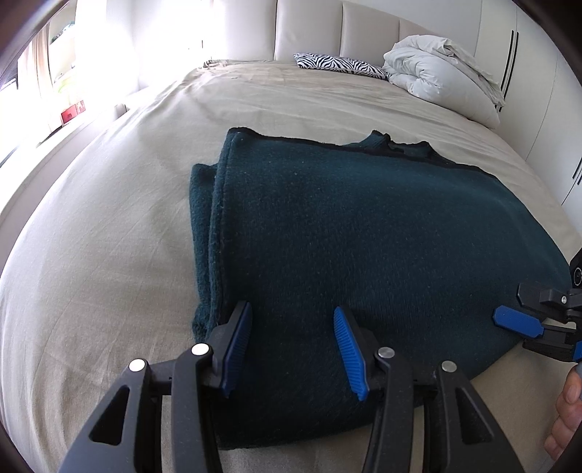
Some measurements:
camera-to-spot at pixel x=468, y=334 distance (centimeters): 11.0
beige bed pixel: x=108, y=226
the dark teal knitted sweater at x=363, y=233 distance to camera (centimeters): 14.8
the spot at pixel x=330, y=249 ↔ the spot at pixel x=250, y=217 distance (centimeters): 5.7
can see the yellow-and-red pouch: no
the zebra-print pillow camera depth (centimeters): 95.2
